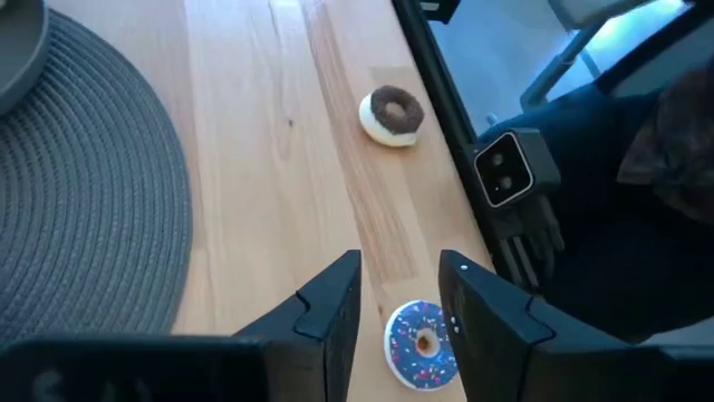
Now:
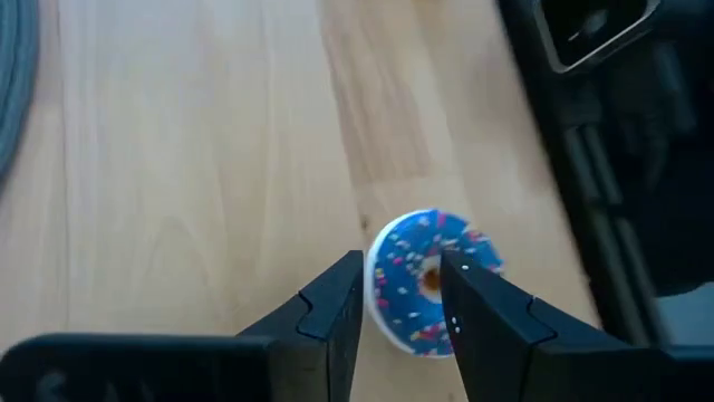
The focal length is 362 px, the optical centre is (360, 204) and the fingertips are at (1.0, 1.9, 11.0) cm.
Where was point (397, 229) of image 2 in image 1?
[401, 314]
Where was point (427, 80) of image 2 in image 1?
[411, 211]
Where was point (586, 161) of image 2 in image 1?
[515, 258]
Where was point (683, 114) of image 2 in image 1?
[558, 239]
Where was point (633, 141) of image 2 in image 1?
[537, 250]
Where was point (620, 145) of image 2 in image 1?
[532, 251]
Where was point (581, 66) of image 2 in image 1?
[503, 205]
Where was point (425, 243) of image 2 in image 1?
[418, 322]
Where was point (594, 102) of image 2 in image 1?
[514, 224]
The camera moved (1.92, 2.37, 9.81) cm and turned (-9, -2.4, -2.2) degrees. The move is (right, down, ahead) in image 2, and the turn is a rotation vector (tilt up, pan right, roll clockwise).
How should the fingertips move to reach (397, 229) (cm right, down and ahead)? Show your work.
Match in image 1: (401, 314)
Lens distortion: small
With the camera's turn undone = (401, 314) rotated by (9, 2.4, 2.2) degrees = (412, 256)
Disparity in y = 256 - 229 = 27 px
Pixels from centre = 256 - 204 = 52 px
Depth = (focal length × move down - pixels from centre × move ahead) / disparity = (362 × 2.37 - 52 × 9.81) / 27 = (857.94 - 510.12) / 27 = 347.82 / 27 = 12.9 cm
Right of the camera = (x - centre x) × depth / focal length = (397 - 360) × 12.9 / 362 = 1.3 cm
Down from the camera = (y - centre y) × depth / focal length = (229 - 204) × 12.9 / 362 = 0.9 cm
Offset = (right, down, depth) - fingertips = (1.3, 0.9, 12.9) - (1.0, 1.9, 11.0) = (0.3, -1.0, 1.9) cm
Between the fingers? no
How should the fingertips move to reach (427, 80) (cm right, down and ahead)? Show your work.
Match in image 1: (411, 211)
Lens distortion: small
With the camera's turn undone = (411, 211) rotated by (9, 2.4, 2.2) degrees = (428, 156)
Disparity in y = 156 - 80 = 76 px
Pixels from centre = 156 - 204 = -48 px
Depth = (focal length × move down - pixels from centre × move ahead) / disparity = (362 × 2.37 - (-48) × 9.81) / 76 = (857.94 - (-470.88)) / 76 = 1328.82 / 76 = 17.5 cm
Right of the camera = (x - centre x) × depth / focal length = (427 - 360) × 17.5 / 362 = 3.2 cm
Down from the camera = (y - centre y) × depth / focal length = (80 - 204) × 17.5 / 362 = -6.0 cm
Offset = (right, down, depth) - fingertips = (3.2, -6.0, 17.5) - (1.0, 1.9, 11.0) = (2.2, -7.9, 6.5) cm
Between the fingers? no
